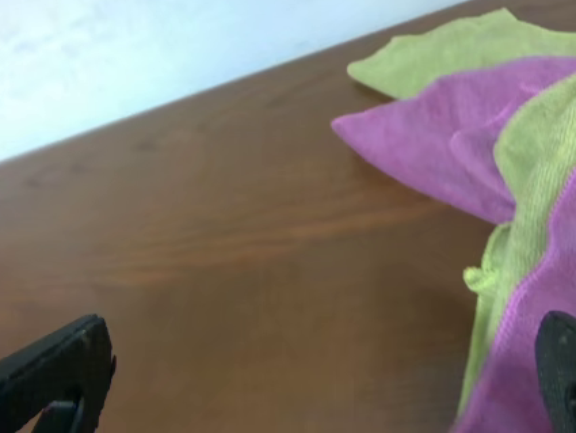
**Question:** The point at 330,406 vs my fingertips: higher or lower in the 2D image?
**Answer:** lower

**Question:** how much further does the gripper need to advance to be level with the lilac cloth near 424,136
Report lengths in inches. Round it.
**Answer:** approximately 10 inches

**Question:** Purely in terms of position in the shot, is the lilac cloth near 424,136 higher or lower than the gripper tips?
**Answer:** higher

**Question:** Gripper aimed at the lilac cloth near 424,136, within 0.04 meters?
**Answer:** no

